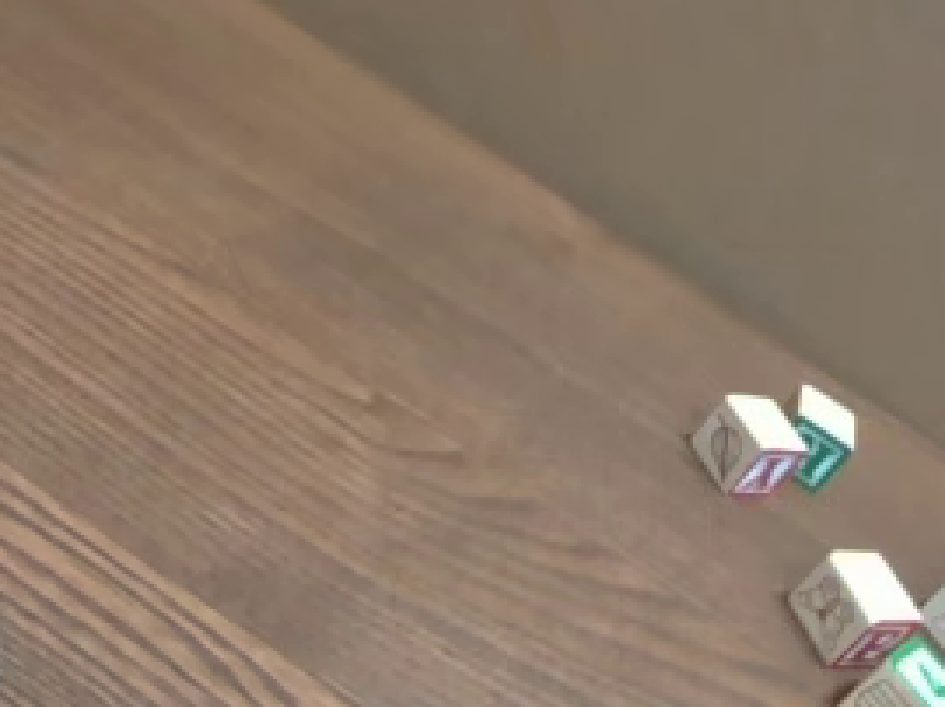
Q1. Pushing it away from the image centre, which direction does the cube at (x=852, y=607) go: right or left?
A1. Right

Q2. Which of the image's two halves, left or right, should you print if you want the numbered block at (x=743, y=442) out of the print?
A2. Left

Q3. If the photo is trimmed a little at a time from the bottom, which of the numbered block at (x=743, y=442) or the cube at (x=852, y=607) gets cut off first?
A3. The cube

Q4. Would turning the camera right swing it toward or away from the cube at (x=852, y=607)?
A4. Toward

